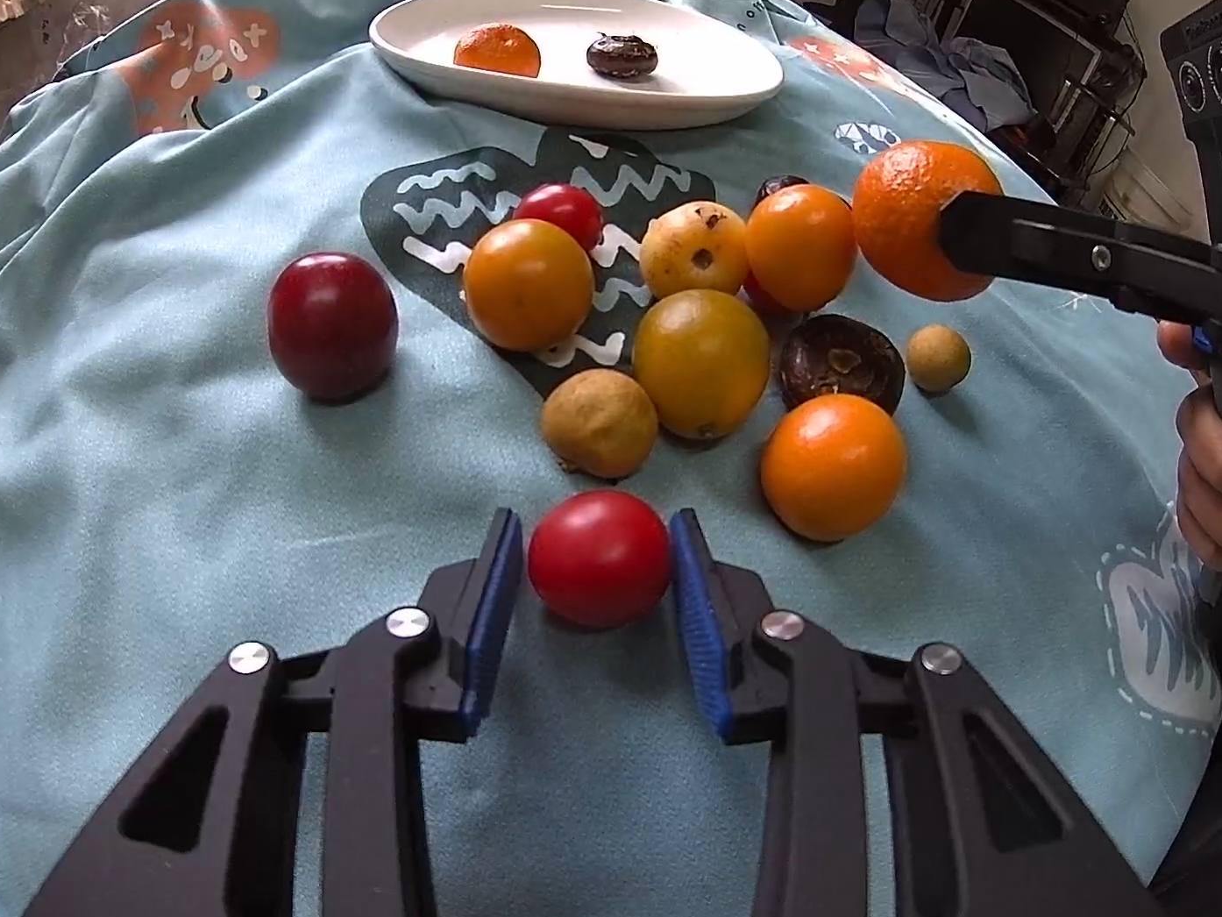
Q: Hey, how wide's the red tomato, in cm? A rough figure will do.
A: 3
Q: Let me know the depth of the red tomato. In cm, please. A rough figure will do.
A: 10
Q: Need the closer of the dark wrinkled fruit and the dark red plum to the camera.
A: dark red plum
